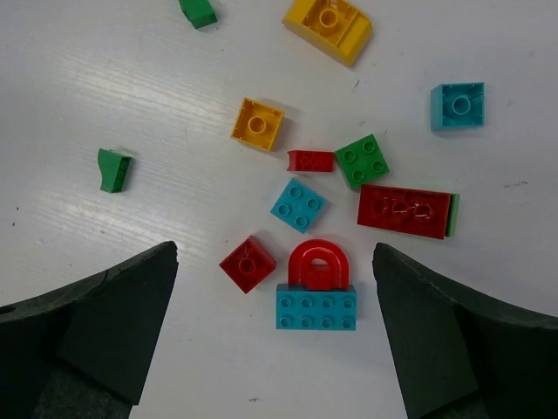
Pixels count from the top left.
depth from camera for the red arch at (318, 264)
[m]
0.28 m.
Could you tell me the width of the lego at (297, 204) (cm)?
3 cm.
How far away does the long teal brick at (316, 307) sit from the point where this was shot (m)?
0.27 m.
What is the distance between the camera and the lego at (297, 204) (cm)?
26 cm.
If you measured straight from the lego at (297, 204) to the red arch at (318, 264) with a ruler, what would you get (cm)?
5 cm.
